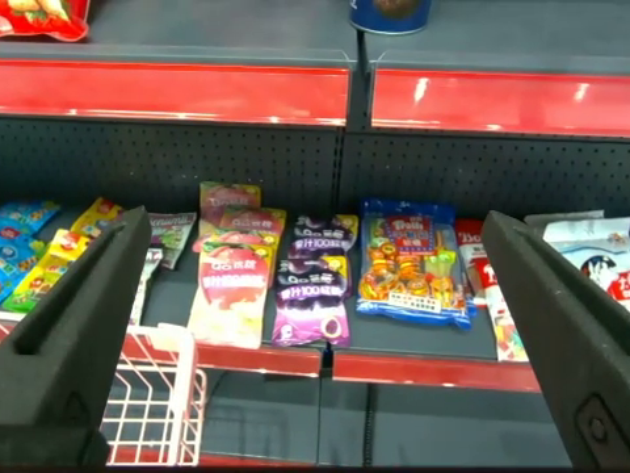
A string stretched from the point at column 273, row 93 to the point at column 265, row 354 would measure 15.7 in.
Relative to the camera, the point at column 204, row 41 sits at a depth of 12.8 in.
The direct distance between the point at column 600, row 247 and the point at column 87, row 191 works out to 35.7 in.
